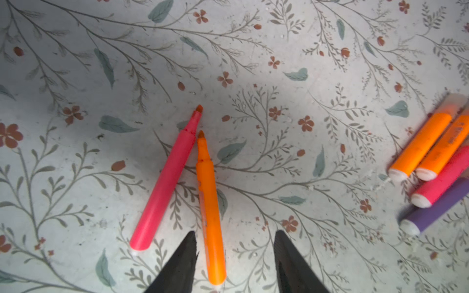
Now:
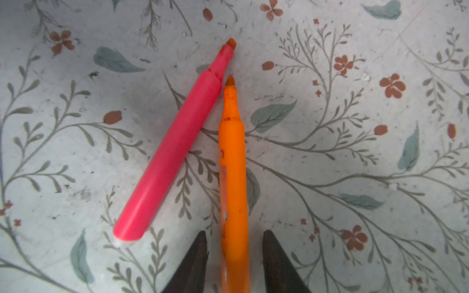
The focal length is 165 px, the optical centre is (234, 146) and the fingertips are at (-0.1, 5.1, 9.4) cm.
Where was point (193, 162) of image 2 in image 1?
[180, 190]
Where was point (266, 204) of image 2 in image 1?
[232, 211]
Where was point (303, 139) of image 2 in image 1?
[253, 164]
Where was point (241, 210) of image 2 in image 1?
[216, 218]
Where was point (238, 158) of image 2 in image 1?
[211, 185]
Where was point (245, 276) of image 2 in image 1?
[222, 260]
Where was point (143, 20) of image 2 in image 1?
[135, 94]
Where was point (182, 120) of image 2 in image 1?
[170, 165]
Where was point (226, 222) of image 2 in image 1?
[206, 227]
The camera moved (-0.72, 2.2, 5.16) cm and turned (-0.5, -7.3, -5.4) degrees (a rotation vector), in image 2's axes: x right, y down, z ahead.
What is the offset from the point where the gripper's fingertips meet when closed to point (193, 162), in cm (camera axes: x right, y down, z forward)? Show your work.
Match in image 1: (180, 190)
Lens distortion: small, but non-square pixels can throw off triangulation
Depth by eye ≈ 10.0 cm
Right of the camera = (x − centre x) × depth ÷ focal length = (193 − 234) × 10.0 ÷ 165 = -2.5 cm
Down from the camera = (y − centre y) × depth ÷ focal length = (162 − 146) × 10.0 ÷ 165 = 1.0 cm
Offset = (right, down, depth) − fingertips = (-2.5, 1.0, 10.0) − (-0.1, 5.1, 9.4) = (-2.4, -4.1, 0.6) cm
Would the fingertips close on that exact spot? no
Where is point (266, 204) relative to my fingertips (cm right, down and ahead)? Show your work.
Match in image 1: (232, 211)
Lens distortion: small
Without the rotation = (232, 211) rotated by (0.5, 7.3, 5.4) degrees = (247, 210)
Shift in x = 247 − 266 = -19 px
Pixels from centre = 247 − 234 = 13 px
Depth = (focal length × move right − pixels from centre × move ahead) ÷ shift = (165 × (-0.72) − 13 × 5.16) ÷ (-19) = (-118.8 − 67.08) ÷ (-19) = -185.88 ÷ (-19) = 9.8 cm
Right of the camera ≈ 1.9 cm
Down from the camera ≈ 3.2 cm
Offset = (right, down, depth) − fingertips = (1.9, 3.2, 9.8) − (-0.1, 5.1, 9.4) = (2.0, -1.9, 0.4) cm
Would the fingertips close on that exact spot? maybe
